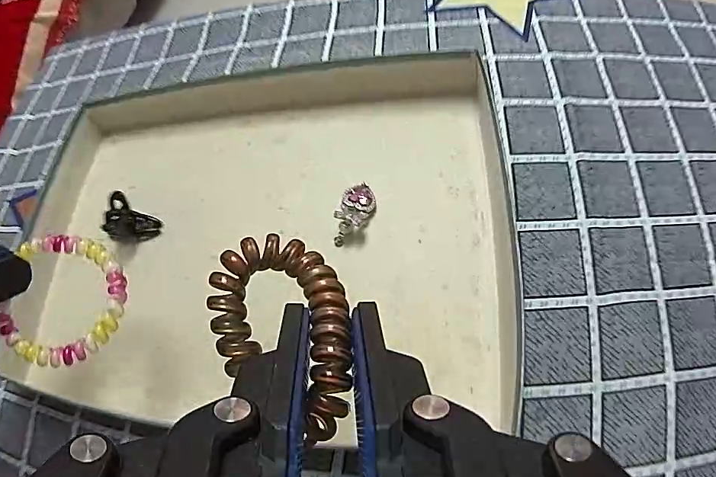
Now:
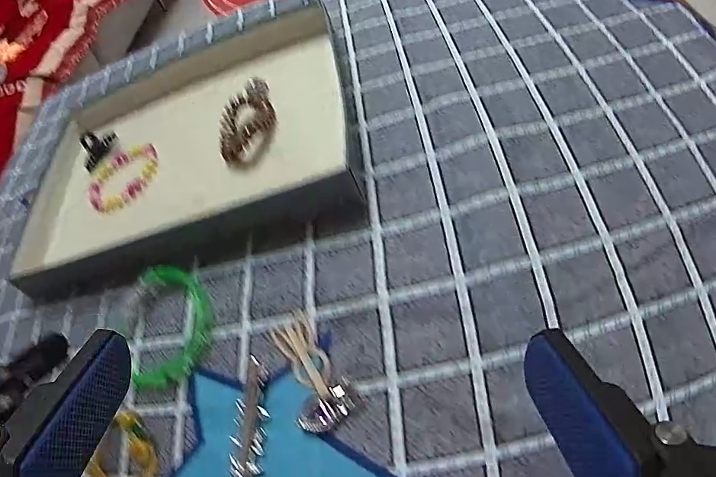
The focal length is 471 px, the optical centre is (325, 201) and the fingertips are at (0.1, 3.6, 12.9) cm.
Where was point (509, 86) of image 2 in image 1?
[699, 294]
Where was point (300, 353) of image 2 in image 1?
out of view
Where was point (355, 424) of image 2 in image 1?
out of view
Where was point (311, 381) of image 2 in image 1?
out of view
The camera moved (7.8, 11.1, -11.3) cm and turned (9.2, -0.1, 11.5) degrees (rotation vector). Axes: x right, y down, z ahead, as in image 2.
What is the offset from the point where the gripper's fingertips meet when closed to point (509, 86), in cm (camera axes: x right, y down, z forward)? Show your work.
In image 1: (699, 294)
Lens distortion: too large to triangulate
Depth ≈ 28.7 cm
Right of the camera ≈ 12.1 cm
Down from the camera ≈ -7.6 cm
Offset = (right, down, depth) − fingertips = (12.1, -7.6, 28.7) − (0.1, 3.6, 12.9) = (12.0, -11.2, 15.8) cm
Between the fingers? no
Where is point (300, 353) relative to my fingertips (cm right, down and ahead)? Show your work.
In image 1: out of view, so can't triangulate
Depth ≈ 22.6 cm
Right of the camera ≈ -1.2 cm
Down from the camera ≈ 7.6 cm
Offset = (right, down, depth) − fingertips = (-1.2, 7.6, 22.6) − (0.1, 3.6, 12.9) = (-1.3, 4.0, 9.7) cm
Between the fingers? no
